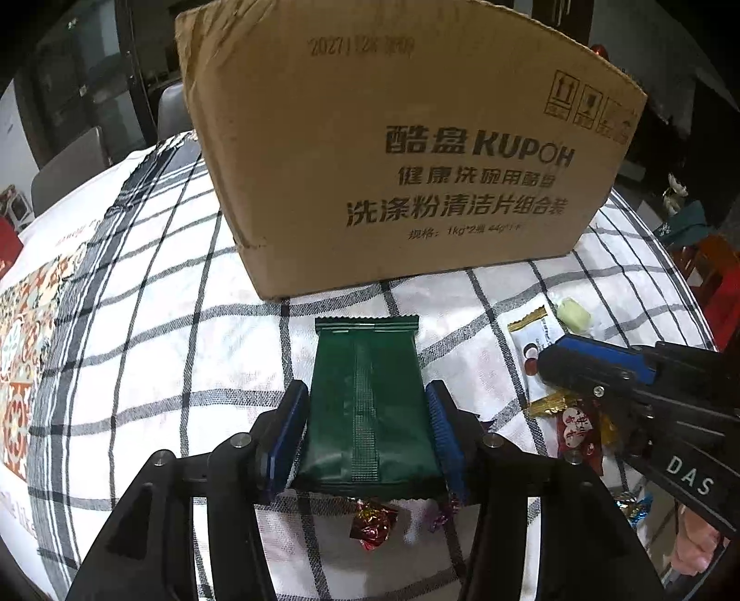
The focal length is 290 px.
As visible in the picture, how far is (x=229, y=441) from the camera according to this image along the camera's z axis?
2.86 inches

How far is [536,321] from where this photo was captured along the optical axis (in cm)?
15.3

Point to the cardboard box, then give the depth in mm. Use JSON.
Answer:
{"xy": [393, 153], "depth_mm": 94}

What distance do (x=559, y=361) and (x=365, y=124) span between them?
130 millimetres

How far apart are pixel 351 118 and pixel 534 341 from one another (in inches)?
5.82

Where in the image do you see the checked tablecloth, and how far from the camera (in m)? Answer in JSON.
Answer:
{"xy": [153, 333], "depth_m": 0.146}

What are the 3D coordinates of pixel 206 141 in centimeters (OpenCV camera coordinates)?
(-5.4, -5.9, 7.2)

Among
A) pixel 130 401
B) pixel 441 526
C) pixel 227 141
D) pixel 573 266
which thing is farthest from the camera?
pixel 573 266

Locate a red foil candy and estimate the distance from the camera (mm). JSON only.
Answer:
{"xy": [373, 527], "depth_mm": 88}

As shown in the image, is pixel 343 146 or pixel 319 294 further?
pixel 319 294

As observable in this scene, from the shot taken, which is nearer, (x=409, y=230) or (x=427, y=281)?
(x=409, y=230)

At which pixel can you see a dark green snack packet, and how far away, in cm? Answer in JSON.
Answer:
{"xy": [366, 398], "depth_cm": 10.5}

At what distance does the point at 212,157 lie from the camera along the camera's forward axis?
78mm

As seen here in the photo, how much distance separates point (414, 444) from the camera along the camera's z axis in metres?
0.088

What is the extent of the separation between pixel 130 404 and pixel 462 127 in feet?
0.721

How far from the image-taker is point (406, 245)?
14.2cm

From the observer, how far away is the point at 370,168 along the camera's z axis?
0.324 feet

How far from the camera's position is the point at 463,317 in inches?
6.10

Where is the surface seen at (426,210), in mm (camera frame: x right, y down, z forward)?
(27, -48, 123)

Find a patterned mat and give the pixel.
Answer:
(28, 315)

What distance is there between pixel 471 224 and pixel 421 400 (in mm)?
93

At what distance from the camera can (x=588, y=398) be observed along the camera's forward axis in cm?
10.7
